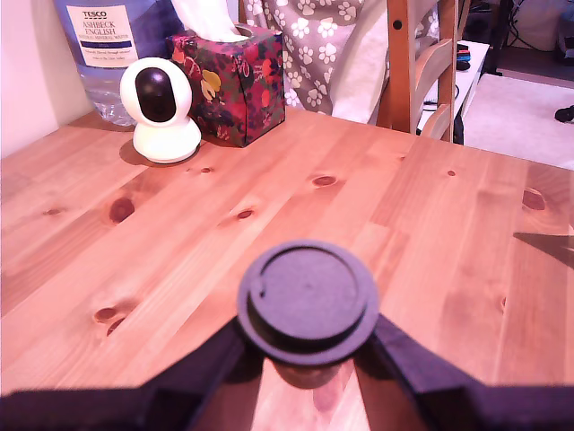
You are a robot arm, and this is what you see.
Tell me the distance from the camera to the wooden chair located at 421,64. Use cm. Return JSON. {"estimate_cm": 65.4}
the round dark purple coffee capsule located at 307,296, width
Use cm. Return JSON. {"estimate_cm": 3.3}
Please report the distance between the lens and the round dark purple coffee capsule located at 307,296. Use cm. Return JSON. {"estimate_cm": 9.0}
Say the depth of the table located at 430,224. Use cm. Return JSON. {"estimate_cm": 42.1}
